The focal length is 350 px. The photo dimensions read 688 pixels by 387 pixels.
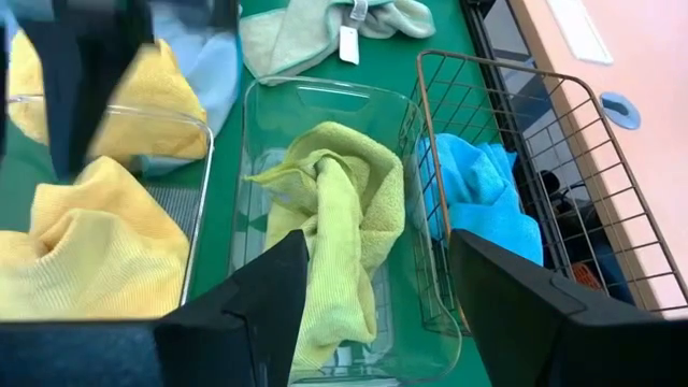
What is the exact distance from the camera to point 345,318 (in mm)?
257

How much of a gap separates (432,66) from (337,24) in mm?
168

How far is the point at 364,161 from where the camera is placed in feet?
1.195

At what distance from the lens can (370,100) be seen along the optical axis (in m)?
0.363

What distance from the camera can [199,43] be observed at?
1.362 feet

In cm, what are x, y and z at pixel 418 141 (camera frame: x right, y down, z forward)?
(7.9, -5.4, 36.1)

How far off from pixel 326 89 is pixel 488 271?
0.297 meters

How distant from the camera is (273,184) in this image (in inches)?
12.81

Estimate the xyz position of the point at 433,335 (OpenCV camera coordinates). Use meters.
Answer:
(0.096, 0.149, 0.364)

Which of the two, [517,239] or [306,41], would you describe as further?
[306,41]

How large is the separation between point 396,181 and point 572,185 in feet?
1.091

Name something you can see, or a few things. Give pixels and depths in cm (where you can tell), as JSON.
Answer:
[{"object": "blue towel", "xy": [479, 199], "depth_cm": 36.6}, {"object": "lime towel", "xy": [339, 215], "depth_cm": 28.9}, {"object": "white tag", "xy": [348, 45], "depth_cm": 49.0}, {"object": "copper wire basket", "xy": [505, 128]}]

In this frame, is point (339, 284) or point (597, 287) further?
point (597, 287)

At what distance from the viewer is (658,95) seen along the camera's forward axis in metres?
0.650

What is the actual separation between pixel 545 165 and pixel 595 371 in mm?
538

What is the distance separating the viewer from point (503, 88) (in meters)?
0.546

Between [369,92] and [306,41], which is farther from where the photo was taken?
[306,41]

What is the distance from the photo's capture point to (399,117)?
15.21 inches
